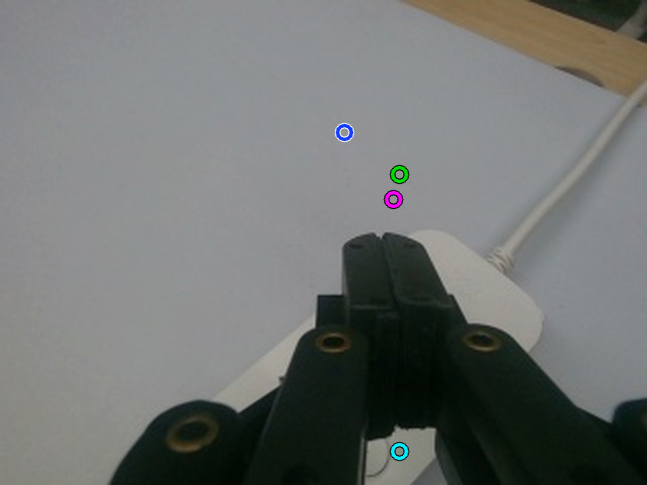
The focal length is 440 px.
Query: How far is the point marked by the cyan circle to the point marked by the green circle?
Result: 0.154 m
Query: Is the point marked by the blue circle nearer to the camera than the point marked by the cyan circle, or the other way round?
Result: The point marked by the cyan circle
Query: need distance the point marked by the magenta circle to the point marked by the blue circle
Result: 0.060 m
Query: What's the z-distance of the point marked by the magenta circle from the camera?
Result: 0.244 m
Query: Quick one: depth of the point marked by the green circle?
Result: 0.253 m
